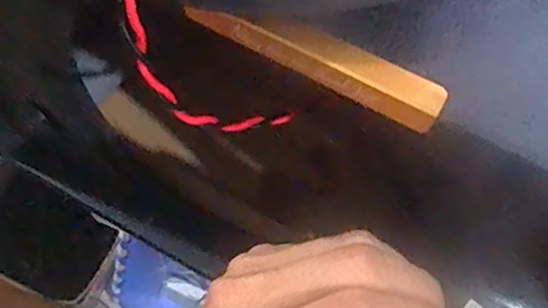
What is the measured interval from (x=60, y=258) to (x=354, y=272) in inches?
22.77

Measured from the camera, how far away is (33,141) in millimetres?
399

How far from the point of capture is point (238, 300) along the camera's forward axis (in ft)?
0.69

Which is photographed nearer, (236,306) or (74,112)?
(236,306)

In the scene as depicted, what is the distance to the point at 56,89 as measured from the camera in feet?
1.24

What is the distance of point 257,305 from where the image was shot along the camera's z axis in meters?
0.21

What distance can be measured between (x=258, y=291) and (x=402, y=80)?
0.292 feet

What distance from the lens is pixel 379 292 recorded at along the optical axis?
0.649ft

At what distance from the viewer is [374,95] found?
175mm

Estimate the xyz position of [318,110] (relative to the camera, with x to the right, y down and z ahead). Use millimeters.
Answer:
(32, -31, 431)

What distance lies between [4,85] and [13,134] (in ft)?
0.14

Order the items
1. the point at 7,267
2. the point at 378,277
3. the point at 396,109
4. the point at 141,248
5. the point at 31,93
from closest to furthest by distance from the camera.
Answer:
the point at 396,109, the point at 378,277, the point at 31,93, the point at 141,248, the point at 7,267

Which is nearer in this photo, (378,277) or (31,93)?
(378,277)

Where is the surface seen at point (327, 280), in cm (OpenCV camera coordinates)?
(1.8, 4.3, 20.3)

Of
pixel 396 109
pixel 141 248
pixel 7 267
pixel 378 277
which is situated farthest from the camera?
pixel 7 267

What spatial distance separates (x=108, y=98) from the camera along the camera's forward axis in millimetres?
399

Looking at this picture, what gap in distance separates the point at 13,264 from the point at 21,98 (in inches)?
15.21

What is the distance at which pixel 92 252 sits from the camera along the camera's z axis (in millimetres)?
706

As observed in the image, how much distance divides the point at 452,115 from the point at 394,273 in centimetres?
6.3

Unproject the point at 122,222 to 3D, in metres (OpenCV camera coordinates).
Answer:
(-0.106, 0.048, 0.414)

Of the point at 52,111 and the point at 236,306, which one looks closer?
the point at 236,306

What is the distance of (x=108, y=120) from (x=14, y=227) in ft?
1.17

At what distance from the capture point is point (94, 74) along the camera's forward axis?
380mm
